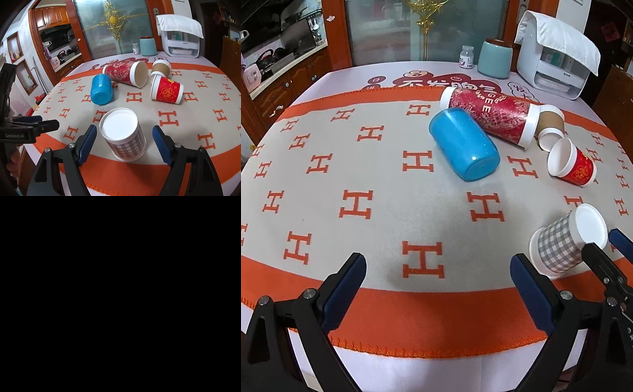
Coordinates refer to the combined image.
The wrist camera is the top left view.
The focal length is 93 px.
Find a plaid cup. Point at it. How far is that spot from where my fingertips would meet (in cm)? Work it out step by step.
Where the fingertips would meet: pixel (125, 129), depth ≈ 12.9 cm
Plaid cup: pixel (125, 135), depth ≈ 10.6 cm
Forward = object depth - fingertip depth = 10.6 - 12.9 = -2.3 cm
Right of the fingertips ≈ 0.0 cm
Down from the fingertips ≈ 0.2 cm
Total distance = √(forward² + right² + down²) = √((-2.3)² + 0.0² + 0.2²) = 2.3 cm
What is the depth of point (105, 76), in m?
0.30
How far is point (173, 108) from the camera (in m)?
0.22
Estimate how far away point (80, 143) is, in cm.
7.5
